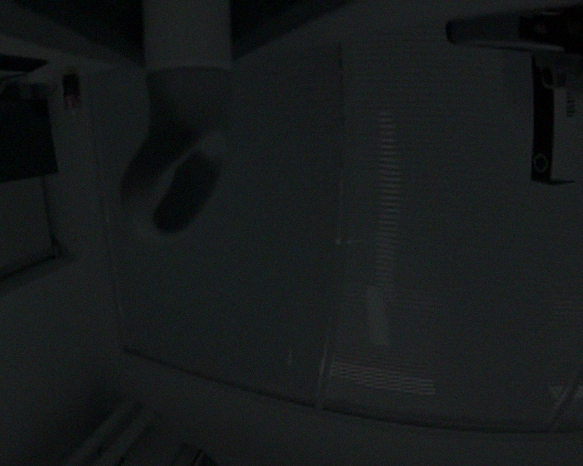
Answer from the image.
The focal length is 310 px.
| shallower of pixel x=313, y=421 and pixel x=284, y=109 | Pixel x=284, y=109 |
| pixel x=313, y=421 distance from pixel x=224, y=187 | 123 centimetres |
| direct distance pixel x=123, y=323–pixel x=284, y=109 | 143 centimetres |
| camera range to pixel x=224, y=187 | 124 centimetres |
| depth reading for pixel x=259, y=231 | 127 centimetres |
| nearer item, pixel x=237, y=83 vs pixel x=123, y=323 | Pixel x=237, y=83 |
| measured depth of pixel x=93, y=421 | 173 centimetres |
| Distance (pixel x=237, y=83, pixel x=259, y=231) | 59 centimetres |
